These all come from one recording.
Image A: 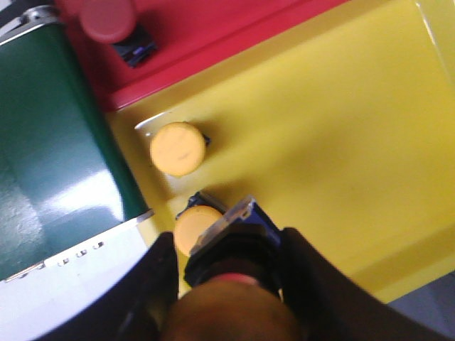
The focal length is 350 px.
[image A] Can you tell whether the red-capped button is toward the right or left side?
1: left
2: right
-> 1
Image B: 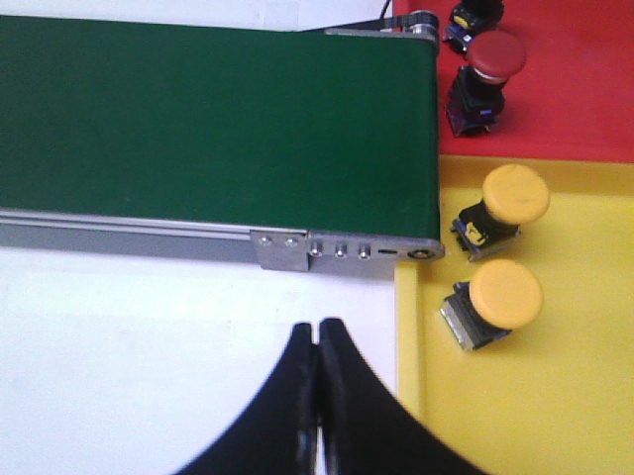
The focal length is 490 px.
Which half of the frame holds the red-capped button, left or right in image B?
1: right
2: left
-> 1
